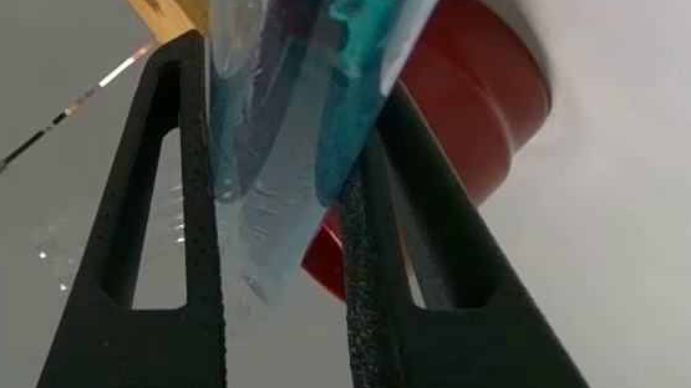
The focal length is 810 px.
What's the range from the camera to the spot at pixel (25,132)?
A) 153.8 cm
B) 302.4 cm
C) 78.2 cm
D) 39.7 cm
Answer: D
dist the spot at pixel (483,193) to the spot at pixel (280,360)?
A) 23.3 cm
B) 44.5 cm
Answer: A
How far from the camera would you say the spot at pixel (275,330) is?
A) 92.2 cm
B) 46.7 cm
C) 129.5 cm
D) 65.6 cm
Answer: B
